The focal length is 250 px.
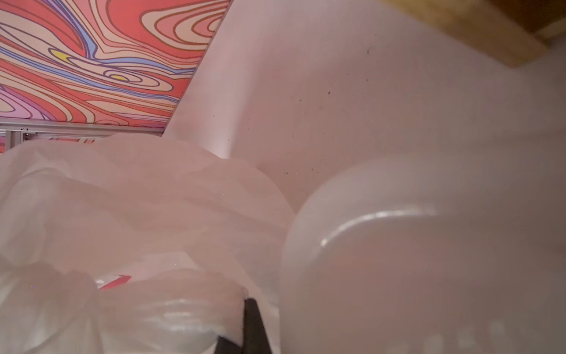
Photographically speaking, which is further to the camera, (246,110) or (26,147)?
(246,110)

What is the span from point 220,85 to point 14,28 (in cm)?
35.1

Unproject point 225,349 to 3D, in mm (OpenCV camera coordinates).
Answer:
(-16, 45, 67)

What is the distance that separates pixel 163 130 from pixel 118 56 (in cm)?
36.7

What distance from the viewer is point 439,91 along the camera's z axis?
0.141m

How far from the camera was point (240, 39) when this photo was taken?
0.309 metres

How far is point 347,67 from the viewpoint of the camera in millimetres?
183

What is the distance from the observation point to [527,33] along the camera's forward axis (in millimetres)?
95

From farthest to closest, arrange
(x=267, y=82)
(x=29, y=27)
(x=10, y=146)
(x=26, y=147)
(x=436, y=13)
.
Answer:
(x=10, y=146) → (x=29, y=27) → (x=267, y=82) → (x=26, y=147) → (x=436, y=13)

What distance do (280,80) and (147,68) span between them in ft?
1.257

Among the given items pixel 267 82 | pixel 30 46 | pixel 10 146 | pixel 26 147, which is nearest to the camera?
pixel 26 147

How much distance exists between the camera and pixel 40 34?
347 millimetres

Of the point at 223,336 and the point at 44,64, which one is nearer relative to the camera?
the point at 223,336

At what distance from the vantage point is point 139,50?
42.2 centimetres

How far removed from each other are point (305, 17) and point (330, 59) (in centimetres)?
5.2

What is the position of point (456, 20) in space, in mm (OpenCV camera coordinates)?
(48, -41, 77)

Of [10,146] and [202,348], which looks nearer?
[202,348]

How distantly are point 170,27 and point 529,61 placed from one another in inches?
17.41

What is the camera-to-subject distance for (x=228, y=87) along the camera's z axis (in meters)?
0.339

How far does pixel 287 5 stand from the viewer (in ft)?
0.765

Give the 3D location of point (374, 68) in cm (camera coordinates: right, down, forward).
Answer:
(5.6, -6.5, 16.7)

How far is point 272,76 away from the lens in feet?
0.835

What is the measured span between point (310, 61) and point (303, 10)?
4.5cm
